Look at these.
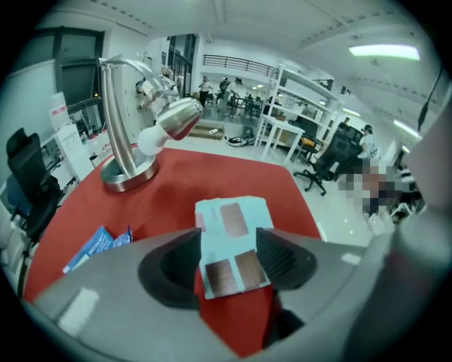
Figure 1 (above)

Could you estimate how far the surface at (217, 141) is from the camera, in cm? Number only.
233.3
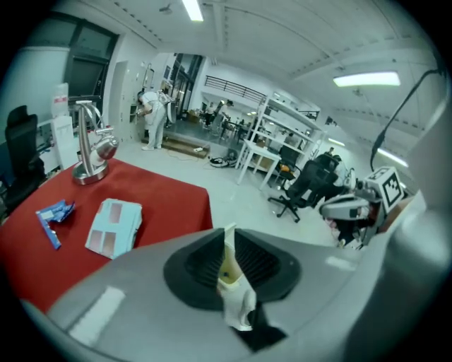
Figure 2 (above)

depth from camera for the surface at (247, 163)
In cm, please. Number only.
181.9
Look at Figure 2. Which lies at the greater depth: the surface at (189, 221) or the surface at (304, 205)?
surface at (304, 205)
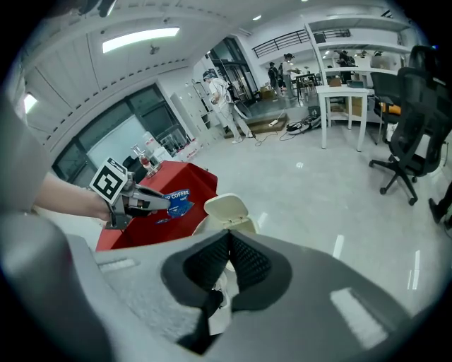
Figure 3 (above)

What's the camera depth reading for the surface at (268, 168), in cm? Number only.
140.8
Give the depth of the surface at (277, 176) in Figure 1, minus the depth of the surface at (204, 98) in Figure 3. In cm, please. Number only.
-232.3
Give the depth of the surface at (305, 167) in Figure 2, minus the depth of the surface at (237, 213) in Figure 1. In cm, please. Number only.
103.4
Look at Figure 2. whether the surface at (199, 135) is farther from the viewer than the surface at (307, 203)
yes
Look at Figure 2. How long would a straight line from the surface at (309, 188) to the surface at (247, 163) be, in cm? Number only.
105.3
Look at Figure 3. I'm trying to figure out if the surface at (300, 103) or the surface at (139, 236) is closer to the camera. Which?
surface at (139, 236)
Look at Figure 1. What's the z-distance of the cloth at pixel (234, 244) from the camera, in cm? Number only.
12.2
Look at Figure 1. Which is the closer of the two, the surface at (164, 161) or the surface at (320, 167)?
surface at (164, 161)
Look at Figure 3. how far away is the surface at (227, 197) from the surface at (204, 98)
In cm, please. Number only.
326.9
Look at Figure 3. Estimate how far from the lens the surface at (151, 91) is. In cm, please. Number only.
218.7
